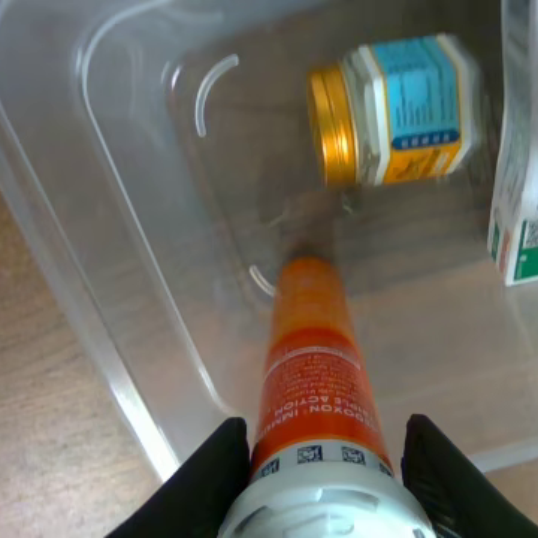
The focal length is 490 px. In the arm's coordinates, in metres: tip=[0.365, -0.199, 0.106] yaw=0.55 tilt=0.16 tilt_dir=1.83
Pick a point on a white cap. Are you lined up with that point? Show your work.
White cap: at (328, 499)
Going straight down, the gripper lands at: (320, 326)
Error right in the picture: about 0.000 m
Error up in the picture: about 0.007 m (as if seen from straight overhead; perspective puts the point's pixel below the landing spot)
Picture right, in the arm's axes = (cos(yaw), sin(yaw)) = (cos(0.55), sin(0.55)) = (0.853, 0.523)
Picture up, in the arm's axes = (-sin(yaw), cos(yaw)) = (-0.523, 0.853)
Move = error right * picture right + error up * picture up = 0.000 * (0.853, 0.523) + 0.007 * (-0.523, 0.853) = (-0.004, 0.006) m
New position = tip + move = (0.365, -0.199) + (-0.004, 0.006) = (0.361, -0.193) m
Distance to move = sqrt((-0.004)^2 + 0.006^2) = 0.007 m
Lined up (within 0.02 m)? 0.007 < 0.02, so yes
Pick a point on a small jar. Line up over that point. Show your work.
Small jar: at (395, 97)
Going straight down, the gripper lands at: (320, 326)
Error right in the picture: about 0.022 m
Error up in the picture: about 0.066 m
Picture right, in the arm's axes = (cos(yaw), sin(yaw)) = (cos(0.55), sin(0.55)) = (0.853, 0.523)
Picture up, in the arm's axes = (-sin(yaw), cos(yaw)) = (-0.523, 0.853)
Move = error right * picture right + error up * picture up = 0.022 * (0.853, 0.523) + 0.066 * (-0.523, 0.853) = (-0.016, 0.068) m
New position = tip + move = (0.365, -0.199) + (-0.016, 0.068) = (0.349, -0.131) m
Distance to move = sqrt((-0.016)^2 + 0.068^2) = 0.070 m
Lined up to begin with (within 0.02 m)? 0.070 >= 0.02, so no
